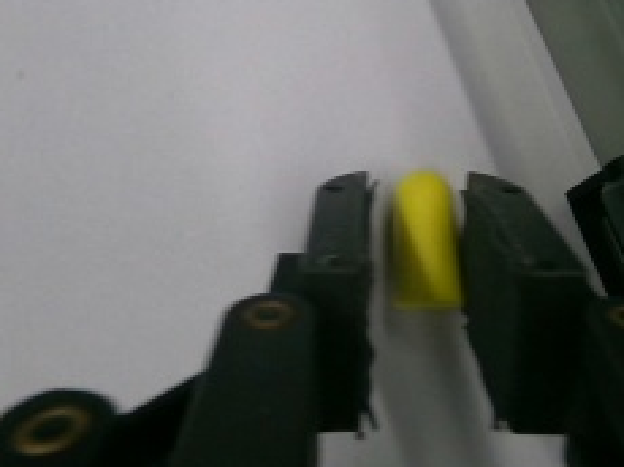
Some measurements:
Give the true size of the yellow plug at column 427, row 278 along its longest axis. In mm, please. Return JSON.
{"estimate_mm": 21}
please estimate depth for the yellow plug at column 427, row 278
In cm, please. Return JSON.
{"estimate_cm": 8.9}
